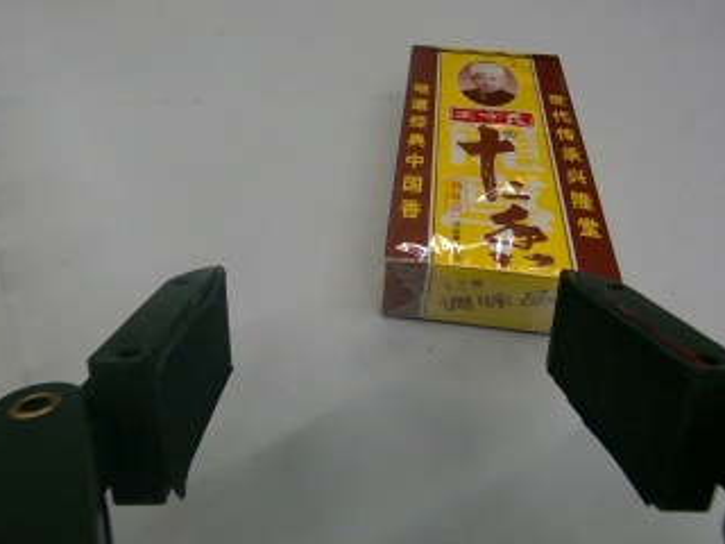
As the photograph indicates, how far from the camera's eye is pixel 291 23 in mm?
264

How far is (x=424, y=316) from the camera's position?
0.452 ft

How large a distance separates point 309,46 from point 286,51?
0.012 meters

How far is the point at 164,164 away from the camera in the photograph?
183mm

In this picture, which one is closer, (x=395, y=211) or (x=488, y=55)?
(x=395, y=211)

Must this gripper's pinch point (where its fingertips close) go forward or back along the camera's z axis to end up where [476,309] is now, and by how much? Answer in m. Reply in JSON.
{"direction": "forward", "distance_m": 0.019}

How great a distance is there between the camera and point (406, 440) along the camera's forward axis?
4.68 inches

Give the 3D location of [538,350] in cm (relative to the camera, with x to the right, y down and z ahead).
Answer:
(4.8, 2.1, 13.6)

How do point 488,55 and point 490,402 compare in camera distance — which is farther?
point 488,55

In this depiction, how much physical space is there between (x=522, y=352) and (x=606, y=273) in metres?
0.030

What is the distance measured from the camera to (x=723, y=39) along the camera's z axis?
0.261 m

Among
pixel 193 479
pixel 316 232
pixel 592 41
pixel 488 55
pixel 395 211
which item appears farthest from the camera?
pixel 592 41

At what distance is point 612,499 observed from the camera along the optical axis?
0.367 ft

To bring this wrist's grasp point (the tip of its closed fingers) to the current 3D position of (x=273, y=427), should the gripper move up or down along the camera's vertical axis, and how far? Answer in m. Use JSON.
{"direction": "down", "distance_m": 0.030}

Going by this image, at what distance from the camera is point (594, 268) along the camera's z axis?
0.404 feet

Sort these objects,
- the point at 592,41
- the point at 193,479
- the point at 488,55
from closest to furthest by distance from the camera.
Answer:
the point at 193,479 < the point at 488,55 < the point at 592,41

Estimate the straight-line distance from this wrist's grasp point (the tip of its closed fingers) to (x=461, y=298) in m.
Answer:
0.027

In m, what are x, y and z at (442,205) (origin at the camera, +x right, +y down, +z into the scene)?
(0.022, -0.018, 0.137)

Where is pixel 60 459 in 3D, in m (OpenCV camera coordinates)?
(-0.034, 0.021, 0.053)

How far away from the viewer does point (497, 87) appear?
0.584ft

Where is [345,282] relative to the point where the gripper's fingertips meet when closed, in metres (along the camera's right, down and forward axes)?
(-0.010, -0.004, 0.036)

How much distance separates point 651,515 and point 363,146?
14.7 centimetres

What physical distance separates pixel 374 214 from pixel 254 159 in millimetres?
54

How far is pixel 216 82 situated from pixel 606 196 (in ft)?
0.561

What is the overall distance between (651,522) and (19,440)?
121mm

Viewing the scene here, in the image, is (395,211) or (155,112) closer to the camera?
(395,211)

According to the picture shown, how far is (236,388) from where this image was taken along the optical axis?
0.126 meters
